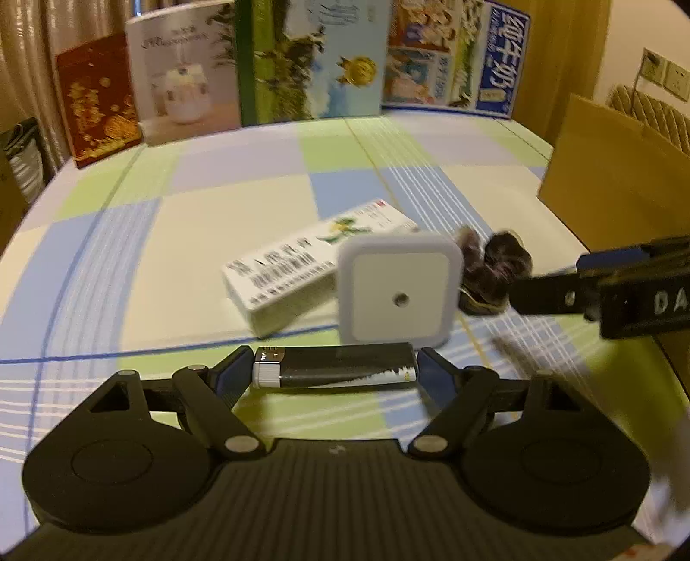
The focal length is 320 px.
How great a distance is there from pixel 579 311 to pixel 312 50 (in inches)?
15.83

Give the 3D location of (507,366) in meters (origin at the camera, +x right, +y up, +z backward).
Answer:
(0.103, -0.056, -0.169)

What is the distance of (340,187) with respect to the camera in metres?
0.290

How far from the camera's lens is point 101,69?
260 mm

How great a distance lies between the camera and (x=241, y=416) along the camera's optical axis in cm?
14.6

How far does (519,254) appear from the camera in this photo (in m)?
0.188

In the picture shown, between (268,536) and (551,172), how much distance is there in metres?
0.369

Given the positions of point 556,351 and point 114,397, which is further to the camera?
point 556,351

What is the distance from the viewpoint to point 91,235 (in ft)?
0.770

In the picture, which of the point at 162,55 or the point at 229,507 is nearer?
the point at 229,507

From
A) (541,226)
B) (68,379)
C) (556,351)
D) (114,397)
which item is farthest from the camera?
(541,226)

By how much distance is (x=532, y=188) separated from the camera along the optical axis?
0.322 meters

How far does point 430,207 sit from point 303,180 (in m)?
0.121

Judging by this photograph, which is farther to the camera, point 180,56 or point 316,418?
point 180,56

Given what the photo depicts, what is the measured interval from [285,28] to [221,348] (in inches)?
14.42

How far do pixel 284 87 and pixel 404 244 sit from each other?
12.93 inches

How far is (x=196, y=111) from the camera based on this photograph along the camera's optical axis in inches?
13.72

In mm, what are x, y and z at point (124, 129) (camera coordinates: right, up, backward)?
(-287, 194, -335)

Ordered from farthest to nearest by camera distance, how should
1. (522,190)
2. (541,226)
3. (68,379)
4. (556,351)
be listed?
(522,190), (541,226), (556,351), (68,379)

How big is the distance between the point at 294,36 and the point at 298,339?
1.179 feet

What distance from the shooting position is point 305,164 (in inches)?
12.57

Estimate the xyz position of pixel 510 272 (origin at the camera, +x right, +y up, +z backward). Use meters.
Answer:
(0.110, 0.001, -0.184)

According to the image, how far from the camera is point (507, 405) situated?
3.30 inches
